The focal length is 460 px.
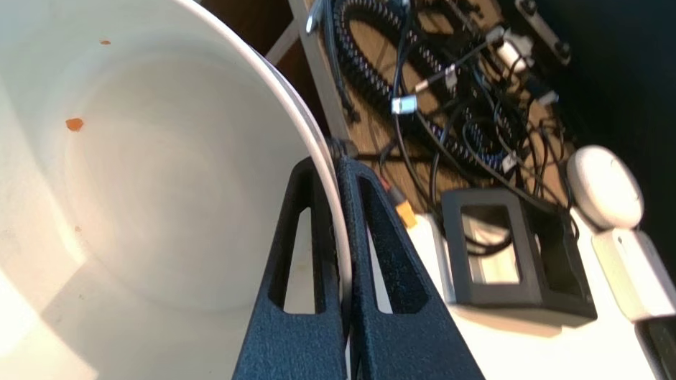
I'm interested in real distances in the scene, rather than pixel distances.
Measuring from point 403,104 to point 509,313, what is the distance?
0.175 m

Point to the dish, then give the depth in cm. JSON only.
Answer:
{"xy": [72, 192], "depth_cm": 15.1}

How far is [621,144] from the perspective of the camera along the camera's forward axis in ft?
2.033

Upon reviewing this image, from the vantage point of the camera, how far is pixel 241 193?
0.154 m

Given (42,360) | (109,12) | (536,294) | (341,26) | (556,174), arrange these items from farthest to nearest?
(556,174) → (341,26) → (536,294) → (42,360) → (109,12)

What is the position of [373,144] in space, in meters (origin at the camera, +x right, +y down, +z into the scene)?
(0.027, -0.035, 0.368)

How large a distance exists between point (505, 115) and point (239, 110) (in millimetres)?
398

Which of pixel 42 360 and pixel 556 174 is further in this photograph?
pixel 556 174

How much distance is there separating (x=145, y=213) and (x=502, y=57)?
19.06 inches

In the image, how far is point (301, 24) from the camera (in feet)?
1.337

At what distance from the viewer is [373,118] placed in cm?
38.3

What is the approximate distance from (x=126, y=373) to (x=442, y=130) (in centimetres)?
31.4

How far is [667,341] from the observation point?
0.472m

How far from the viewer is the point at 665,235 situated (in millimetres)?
582

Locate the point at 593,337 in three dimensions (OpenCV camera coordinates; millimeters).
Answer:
(227, 132, 436)

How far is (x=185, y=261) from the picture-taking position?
0.164 m

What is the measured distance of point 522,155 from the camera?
1.578ft

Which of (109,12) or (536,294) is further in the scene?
(536,294)
